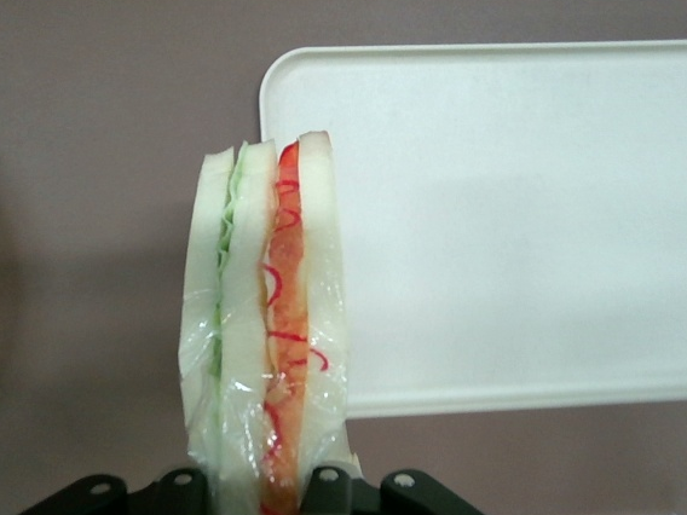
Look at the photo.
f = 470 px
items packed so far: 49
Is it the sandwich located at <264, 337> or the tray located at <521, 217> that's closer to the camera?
the sandwich

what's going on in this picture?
a black gripper is holding a plastic-wrapped sandwich near an empty white tray on a brownish-grey surface.

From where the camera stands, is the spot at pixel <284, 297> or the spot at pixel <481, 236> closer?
the spot at pixel <284, 297>

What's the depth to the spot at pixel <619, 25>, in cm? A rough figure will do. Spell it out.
thirty-four centimetres

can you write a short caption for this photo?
a gripper holds a wrapped sandwich beside an empty white tray.

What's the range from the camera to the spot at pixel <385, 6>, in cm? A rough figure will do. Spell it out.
thirty-two centimetres

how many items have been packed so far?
49 items have been packed so far.

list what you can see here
wrapped sandwich, white tray, black gripper fingers, brownish-grey surface

